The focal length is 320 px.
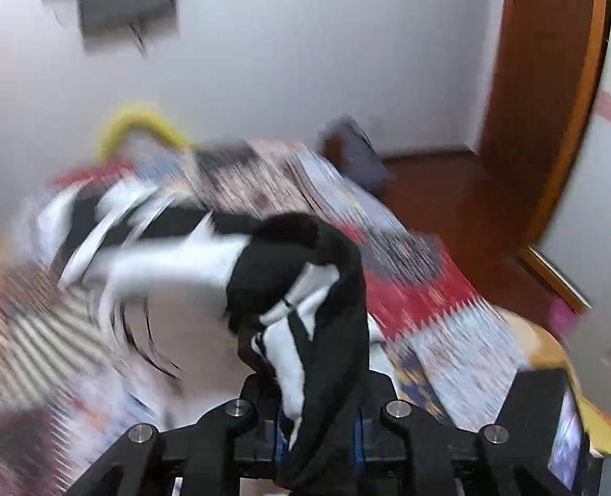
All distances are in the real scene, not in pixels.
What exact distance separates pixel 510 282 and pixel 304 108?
4.183ft

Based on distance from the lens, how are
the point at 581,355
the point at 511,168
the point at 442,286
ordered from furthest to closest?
the point at 511,168 > the point at 581,355 > the point at 442,286

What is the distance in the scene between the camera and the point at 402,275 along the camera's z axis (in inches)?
14.07

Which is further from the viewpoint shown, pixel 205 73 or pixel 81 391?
pixel 205 73

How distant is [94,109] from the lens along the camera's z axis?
107.7 centimetres

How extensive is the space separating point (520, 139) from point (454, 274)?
1.881 metres

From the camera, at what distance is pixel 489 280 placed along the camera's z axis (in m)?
1.183

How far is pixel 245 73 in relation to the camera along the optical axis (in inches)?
50.77

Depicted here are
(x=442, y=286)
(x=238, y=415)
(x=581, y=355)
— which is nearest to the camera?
(x=238, y=415)

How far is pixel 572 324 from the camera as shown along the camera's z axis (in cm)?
93.5

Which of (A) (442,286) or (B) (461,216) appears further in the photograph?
(B) (461,216)

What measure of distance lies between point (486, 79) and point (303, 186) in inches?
76.93

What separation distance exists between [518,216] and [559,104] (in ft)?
2.418

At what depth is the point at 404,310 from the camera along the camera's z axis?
32.4cm

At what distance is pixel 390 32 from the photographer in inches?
54.48

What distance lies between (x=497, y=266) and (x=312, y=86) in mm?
1221

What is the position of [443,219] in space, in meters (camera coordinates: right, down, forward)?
(0.690, -0.149, 1.499)

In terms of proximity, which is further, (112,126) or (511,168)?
(511,168)

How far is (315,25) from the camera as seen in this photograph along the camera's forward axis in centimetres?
124.7

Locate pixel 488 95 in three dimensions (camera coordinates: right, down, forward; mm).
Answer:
(1232, -1072, 1760)

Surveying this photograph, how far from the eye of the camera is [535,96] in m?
1.407

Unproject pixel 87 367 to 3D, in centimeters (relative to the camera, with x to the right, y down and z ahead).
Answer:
(-24.4, 12.6, 27.6)

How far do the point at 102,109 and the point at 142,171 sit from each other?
31.57 inches
